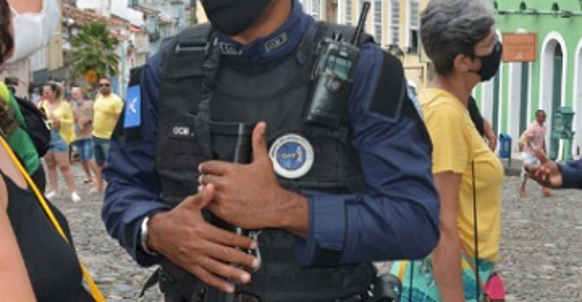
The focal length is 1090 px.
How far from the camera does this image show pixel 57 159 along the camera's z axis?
15.3 meters

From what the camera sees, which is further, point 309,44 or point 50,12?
point 309,44

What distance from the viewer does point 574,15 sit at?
28.9m

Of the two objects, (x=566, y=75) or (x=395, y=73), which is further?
(x=566, y=75)

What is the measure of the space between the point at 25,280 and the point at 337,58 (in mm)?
1205

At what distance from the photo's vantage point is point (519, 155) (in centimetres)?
3259

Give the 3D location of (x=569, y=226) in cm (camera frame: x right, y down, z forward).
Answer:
(352, 96, 1377)

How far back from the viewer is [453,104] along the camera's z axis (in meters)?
4.04

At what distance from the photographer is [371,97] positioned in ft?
9.39

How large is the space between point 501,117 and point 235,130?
31.9 m

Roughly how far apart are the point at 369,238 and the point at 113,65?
66626 millimetres

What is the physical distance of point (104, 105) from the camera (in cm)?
1570

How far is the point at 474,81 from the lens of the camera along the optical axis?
167 inches

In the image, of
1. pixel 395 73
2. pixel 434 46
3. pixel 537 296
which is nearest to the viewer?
pixel 395 73

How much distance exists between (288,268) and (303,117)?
40 centimetres

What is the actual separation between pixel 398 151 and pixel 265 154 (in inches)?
15.6

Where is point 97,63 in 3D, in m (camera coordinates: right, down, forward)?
(-11.58, -5.23, 65.67)

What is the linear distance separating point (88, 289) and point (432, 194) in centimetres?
105

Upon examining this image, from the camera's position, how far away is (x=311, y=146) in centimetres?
286

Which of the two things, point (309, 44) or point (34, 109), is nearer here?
point (309, 44)

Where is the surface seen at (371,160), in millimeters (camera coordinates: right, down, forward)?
(212, 26, 2898)

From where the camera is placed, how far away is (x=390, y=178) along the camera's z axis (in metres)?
2.88

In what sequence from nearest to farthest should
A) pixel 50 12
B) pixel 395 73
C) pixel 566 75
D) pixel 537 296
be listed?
1. pixel 50 12
2. pixel 395 73
3. pixel 537 296
4. pixel 566 75
